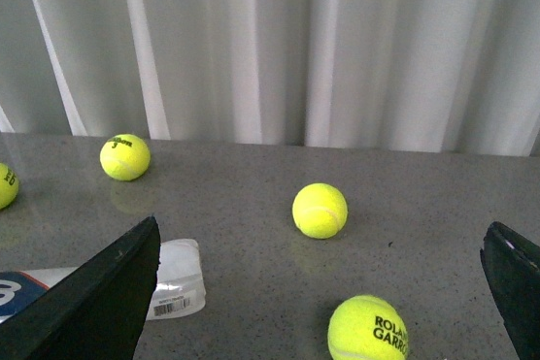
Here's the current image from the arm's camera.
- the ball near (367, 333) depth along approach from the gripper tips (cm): 11.4
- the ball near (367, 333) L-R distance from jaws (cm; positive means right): 5.9
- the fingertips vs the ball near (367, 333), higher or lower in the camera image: higher
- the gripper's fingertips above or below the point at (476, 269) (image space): above
